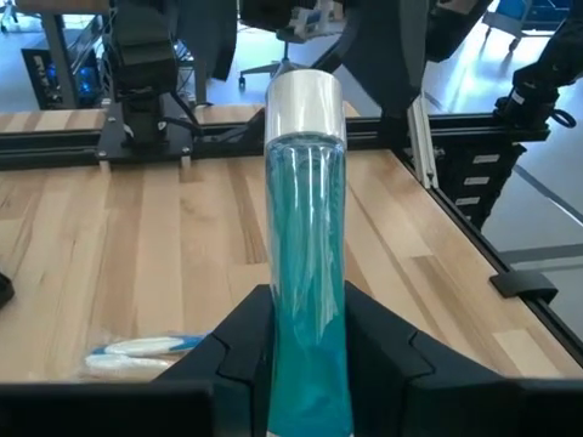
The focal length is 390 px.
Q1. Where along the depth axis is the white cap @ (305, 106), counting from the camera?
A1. 10.2 cm

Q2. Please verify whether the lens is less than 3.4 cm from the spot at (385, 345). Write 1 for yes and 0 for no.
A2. 0

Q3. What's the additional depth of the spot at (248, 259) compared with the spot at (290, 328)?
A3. 31.8 cm

